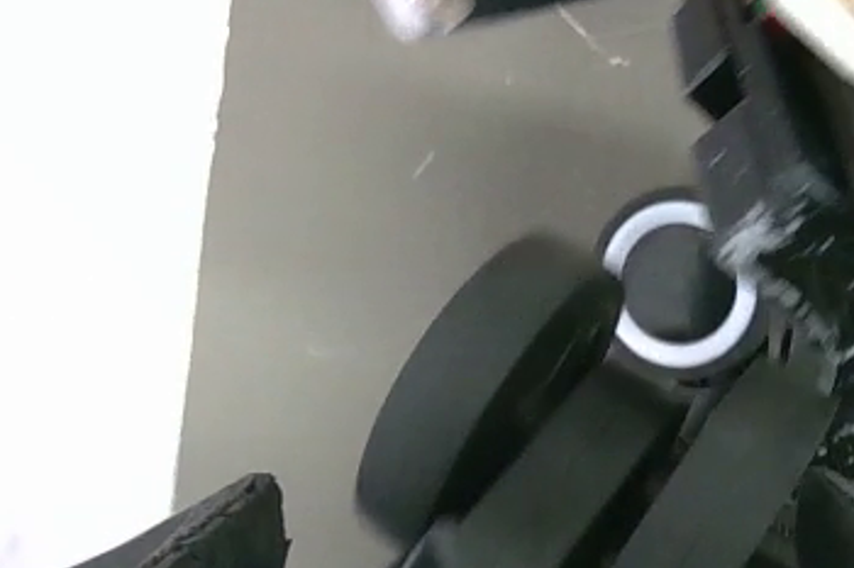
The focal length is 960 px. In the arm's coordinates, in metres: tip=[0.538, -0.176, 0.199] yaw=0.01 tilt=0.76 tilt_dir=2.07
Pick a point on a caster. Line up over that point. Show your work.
Caster: at (474, 383)
Going straight down, the gripper lands at: (540, 482)
Gap right in the image ≈ -0.007 m
Gap up in the image ≈ 0.017 m
Image right, in the arm's axes = (cos(yaw), sin(yaw)) = (cos(0.01), sin(0.01)) = (1.000, 0.010)
Image up, in the arm's axes = (-sin(yaw), cos(yaw)) = (-0.010, 1.000)
Move = gap right × image right + gap up × image up = -0.007 × (1.000, 0.010) + 0.017 × (-0.010, 1.000) = (-0.007, 0.017) m
Goal = tip + move = (0.538, -0.176) + (-0.007, 0.017) = (0.531, -0.159) m
Distance to move = √((-0.007)² + 0.017²) = 0.018 m
Lined up already (within 0.02 m)? 0.018 < 0.02, so yes
